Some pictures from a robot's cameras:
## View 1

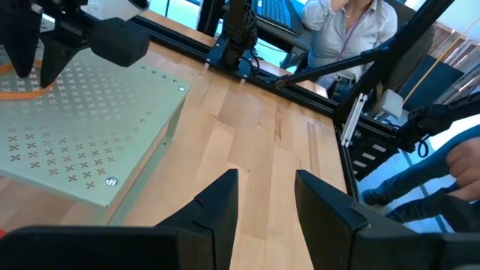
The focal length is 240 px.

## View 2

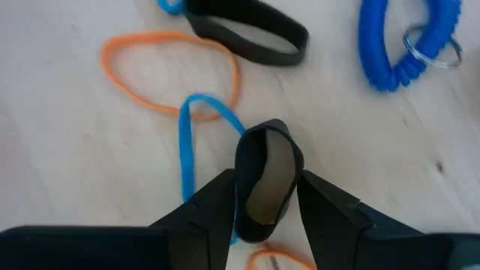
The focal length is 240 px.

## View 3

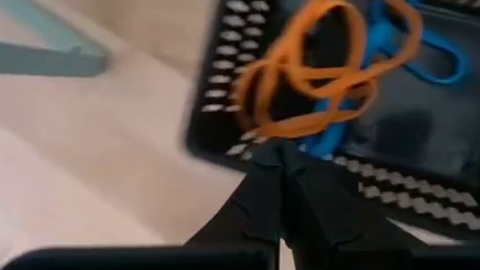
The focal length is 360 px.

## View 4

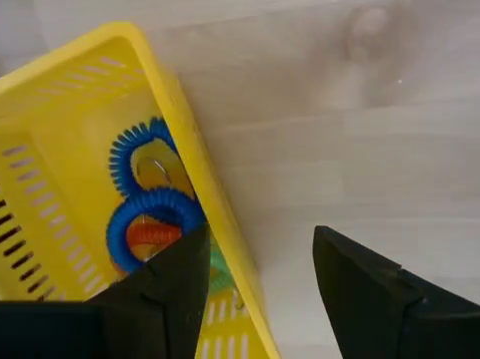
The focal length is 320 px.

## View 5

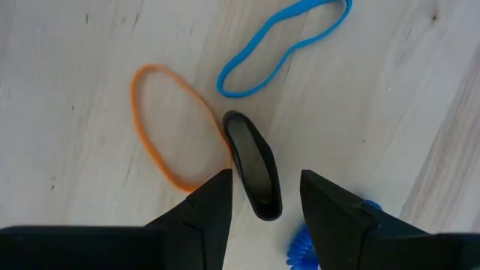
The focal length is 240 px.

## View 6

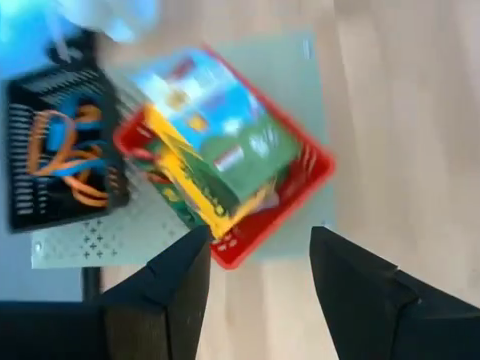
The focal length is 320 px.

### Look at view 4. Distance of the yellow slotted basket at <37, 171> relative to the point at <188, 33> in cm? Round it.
Approx. 11 centimetres.

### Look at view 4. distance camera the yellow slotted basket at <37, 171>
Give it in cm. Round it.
Approx. 18 centimetres.

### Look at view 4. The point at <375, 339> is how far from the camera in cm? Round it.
Approx. 7 centimetres.

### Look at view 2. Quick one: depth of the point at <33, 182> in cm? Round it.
Approx. 14 centimetres.

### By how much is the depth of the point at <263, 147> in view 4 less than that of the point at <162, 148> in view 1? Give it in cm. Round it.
27 centimetres.

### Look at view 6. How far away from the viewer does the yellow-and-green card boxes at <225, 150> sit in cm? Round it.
Approx. 23 centimetres.

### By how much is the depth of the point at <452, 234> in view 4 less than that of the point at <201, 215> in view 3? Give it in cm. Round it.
5 centimetres.

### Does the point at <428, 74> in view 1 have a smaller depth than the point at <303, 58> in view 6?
No.

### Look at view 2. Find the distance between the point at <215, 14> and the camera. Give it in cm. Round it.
Approx. 11 centimetres.

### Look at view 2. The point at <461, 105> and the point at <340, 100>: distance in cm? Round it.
Approx. 5 centimetres.

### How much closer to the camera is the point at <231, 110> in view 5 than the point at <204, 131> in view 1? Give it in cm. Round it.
38 centimetres.

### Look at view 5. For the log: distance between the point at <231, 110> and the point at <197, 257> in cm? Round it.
Approx. 9 centimetres.

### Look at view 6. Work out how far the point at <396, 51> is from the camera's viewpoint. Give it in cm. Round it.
Approx. 43 centimetres.

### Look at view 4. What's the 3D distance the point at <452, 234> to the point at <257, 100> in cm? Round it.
Approx. 12 centimetres.

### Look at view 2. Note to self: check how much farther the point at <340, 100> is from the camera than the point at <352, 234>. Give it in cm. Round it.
Approx. 5 centimetres.

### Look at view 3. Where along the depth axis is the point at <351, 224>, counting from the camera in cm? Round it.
Approx. 7 centimetres.

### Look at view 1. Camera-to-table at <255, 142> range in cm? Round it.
Approx. 54 centimetres.

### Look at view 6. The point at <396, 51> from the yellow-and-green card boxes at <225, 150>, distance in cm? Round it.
Approx. 33 centimetres.

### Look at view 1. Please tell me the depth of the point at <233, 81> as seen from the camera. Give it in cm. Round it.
Approx. 68 centimetres.

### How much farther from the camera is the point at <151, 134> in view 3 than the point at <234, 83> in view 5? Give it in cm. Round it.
9 centimetres.

